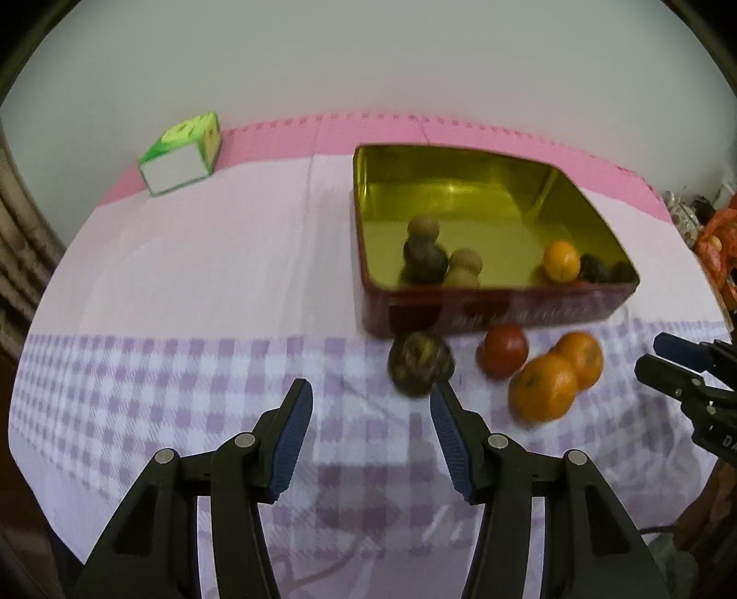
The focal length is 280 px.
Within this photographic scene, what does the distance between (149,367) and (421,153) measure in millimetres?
305

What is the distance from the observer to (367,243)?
229 millimetres

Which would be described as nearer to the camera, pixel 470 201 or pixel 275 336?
pixel 275 336

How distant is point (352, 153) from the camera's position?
32.0cm

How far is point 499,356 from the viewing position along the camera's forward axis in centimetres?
15.6

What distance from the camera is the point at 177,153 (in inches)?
9.98

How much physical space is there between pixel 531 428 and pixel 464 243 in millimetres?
159

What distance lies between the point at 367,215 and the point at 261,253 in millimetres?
101

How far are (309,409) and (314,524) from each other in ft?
0.245

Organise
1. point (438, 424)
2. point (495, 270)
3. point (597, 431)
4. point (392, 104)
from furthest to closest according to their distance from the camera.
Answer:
point (392, 104)
point (495, 270)
point (597, 431)
point (438, 424)

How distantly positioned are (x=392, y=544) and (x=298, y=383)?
0.106 metres

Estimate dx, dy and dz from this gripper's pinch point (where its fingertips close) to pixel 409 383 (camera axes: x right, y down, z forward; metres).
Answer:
(0.023, 0.005, 0.024)

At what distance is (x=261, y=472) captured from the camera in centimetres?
6.7

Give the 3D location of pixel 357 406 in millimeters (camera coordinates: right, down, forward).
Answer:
(-7, 55, 160)

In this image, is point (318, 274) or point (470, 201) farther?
point (470, 201)

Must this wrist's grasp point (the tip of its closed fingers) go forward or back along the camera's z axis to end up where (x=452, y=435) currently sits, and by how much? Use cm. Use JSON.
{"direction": "back", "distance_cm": 4.2}

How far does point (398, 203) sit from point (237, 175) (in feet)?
0.678

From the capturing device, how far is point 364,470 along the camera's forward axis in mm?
140

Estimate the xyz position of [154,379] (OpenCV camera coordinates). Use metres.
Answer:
(-0.159, 0.050, 0.160)

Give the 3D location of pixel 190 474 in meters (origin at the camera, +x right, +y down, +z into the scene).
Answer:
(-0.054, 0.049, 0.062)

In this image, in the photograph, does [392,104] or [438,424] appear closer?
[438,424]

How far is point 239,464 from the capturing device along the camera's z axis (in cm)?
6.4

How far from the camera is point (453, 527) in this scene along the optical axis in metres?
0.120

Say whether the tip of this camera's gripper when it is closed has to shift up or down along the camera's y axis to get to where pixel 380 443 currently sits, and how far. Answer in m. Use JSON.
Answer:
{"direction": "down", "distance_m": 0.039}

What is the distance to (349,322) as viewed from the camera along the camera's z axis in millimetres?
190

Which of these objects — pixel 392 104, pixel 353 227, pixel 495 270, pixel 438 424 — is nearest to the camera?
pixel 438 424

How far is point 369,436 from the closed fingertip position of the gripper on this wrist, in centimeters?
4.1
